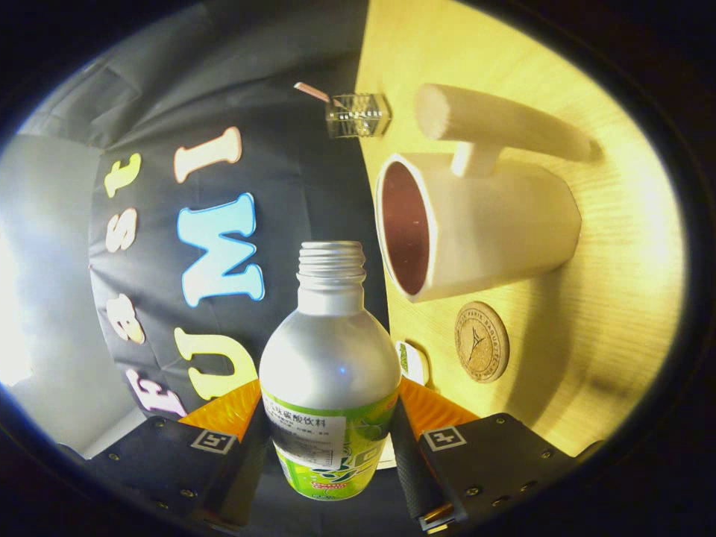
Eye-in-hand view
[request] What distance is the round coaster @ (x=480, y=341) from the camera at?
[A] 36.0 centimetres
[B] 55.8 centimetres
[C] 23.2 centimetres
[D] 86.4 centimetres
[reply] C
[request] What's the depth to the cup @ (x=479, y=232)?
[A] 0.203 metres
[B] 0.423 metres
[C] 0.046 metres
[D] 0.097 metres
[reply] D
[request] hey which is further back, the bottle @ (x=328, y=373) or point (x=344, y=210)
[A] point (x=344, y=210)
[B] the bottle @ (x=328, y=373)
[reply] A
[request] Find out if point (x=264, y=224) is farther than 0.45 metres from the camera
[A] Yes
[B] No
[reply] A
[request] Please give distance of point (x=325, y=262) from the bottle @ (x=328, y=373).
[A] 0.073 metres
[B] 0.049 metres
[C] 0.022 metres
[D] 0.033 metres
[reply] B
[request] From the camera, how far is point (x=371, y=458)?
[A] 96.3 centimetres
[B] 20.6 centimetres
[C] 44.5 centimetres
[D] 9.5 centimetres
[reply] D
